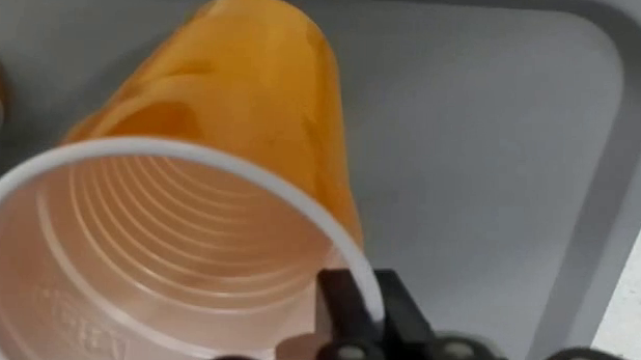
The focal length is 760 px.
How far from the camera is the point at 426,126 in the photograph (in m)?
0.324

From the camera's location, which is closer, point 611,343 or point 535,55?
point 535,55

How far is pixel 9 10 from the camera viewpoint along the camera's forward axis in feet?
0.937

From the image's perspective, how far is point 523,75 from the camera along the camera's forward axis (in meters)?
0.317

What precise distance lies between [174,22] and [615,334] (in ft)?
0.865

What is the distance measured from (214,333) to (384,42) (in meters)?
0.150

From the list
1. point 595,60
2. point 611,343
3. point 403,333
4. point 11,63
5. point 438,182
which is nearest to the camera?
point 403,333

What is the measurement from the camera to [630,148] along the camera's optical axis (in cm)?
32.8

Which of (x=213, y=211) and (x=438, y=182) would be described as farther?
(x=438, y=182)

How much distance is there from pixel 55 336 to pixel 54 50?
0.153 meters

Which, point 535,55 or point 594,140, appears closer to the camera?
point 535,55

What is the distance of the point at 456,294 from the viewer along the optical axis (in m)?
0.371

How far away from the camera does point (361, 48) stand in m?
0.306

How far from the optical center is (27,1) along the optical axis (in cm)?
28.5

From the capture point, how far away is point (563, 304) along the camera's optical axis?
369 mm

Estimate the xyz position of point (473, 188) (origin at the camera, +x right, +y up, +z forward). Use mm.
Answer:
(65, -4, 341)

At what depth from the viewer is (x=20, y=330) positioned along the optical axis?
17.0 cm

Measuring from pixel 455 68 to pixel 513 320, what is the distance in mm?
137

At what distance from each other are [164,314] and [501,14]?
0.180m

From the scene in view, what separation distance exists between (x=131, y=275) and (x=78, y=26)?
0.134m

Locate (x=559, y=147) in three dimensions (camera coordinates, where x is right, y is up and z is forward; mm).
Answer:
(98, 13, 334)

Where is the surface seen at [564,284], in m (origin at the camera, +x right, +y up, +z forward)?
(0.112, -0.049, 0.366)

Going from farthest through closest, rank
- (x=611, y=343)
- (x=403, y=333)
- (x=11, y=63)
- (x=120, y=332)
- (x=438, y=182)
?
(x=611, y=343), (x=438, y=182), (x=11, y=63), (x=120, y=332), (x=403, y=333)
